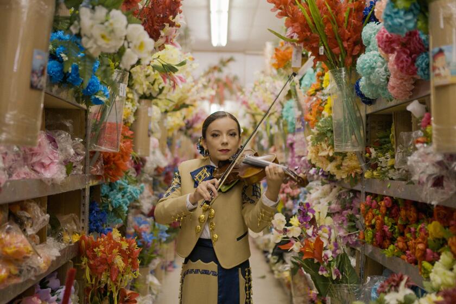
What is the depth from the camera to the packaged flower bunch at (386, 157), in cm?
220.3
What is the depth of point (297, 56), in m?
2.541
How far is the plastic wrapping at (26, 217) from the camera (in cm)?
177.5
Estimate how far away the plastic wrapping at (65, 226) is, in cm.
232.0
